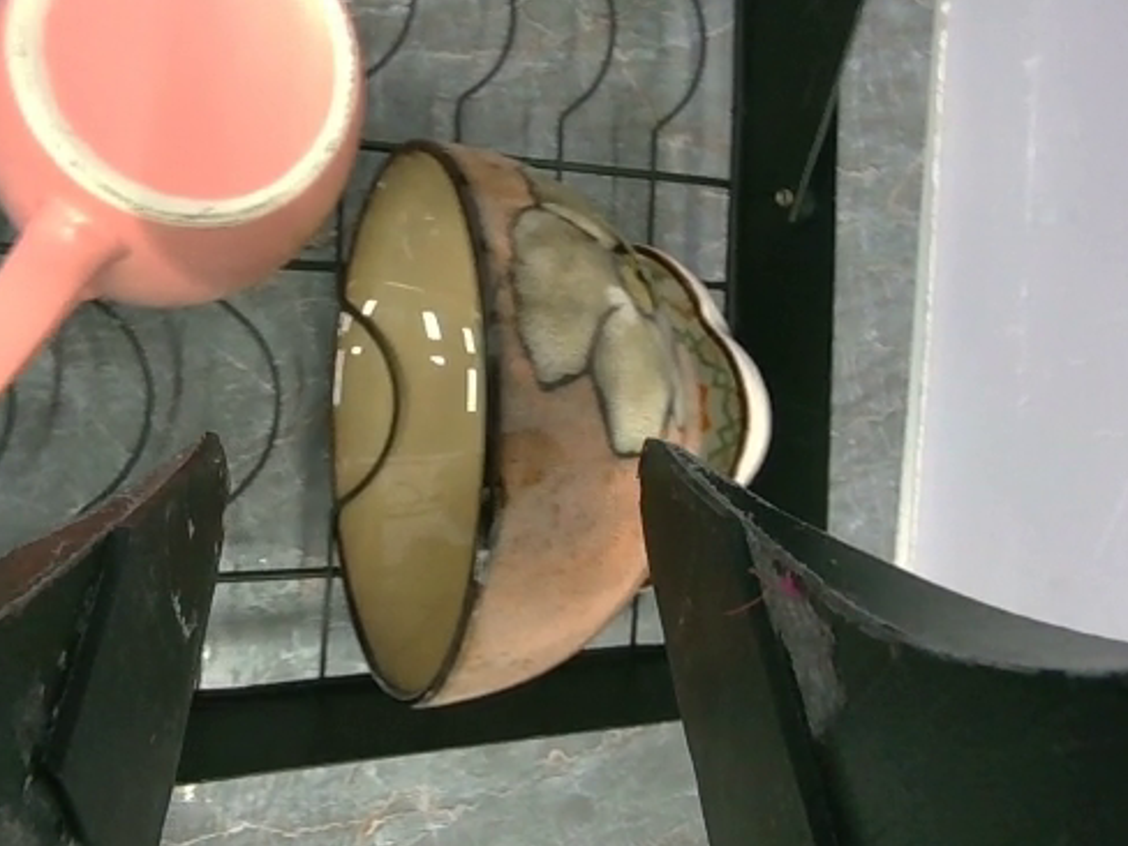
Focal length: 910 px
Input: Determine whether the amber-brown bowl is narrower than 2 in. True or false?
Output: False
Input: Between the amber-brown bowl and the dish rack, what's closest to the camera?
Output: The amber-brown bowl
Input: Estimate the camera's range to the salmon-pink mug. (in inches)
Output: 6.0 in
